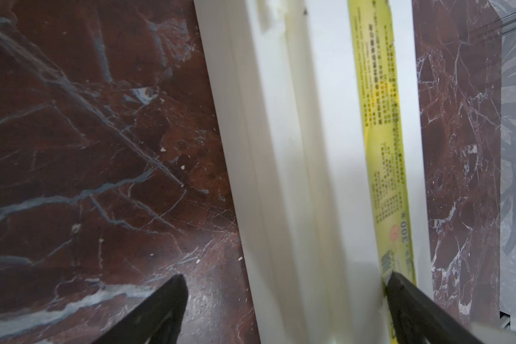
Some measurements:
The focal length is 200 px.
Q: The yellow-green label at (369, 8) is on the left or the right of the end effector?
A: Right.
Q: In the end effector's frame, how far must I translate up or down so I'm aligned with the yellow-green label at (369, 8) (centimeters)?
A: Up: 10.7 centimeters.
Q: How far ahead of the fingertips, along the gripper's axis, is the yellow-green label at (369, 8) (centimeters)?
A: About 4.6 centimeters.
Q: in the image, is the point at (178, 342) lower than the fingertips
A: Yes.
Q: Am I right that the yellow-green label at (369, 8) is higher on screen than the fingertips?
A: Yes.
